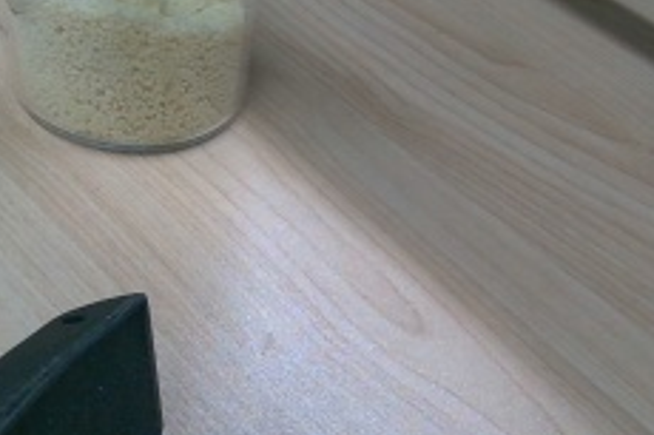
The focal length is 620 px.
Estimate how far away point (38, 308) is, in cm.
12.0
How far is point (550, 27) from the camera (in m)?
0.27
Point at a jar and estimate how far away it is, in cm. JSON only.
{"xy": [123, 4], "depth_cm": 12.6}
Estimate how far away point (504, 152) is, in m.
0.20
